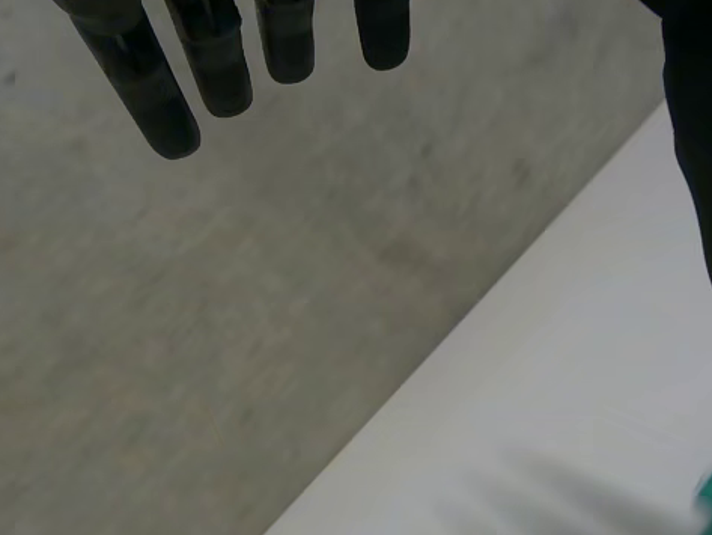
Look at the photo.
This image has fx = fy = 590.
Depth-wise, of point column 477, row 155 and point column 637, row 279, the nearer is point column 637, row 279.
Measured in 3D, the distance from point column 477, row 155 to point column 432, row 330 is 8.3 inches.
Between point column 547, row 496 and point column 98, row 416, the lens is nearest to point column 547, row 496.
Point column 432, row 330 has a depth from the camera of 26.2 inches.
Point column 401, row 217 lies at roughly 26.1 inches from the camera.
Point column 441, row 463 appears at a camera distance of 17.4 inches.
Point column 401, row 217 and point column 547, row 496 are 15.4 inches apart.
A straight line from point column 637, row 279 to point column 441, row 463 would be 8.1 inches long.
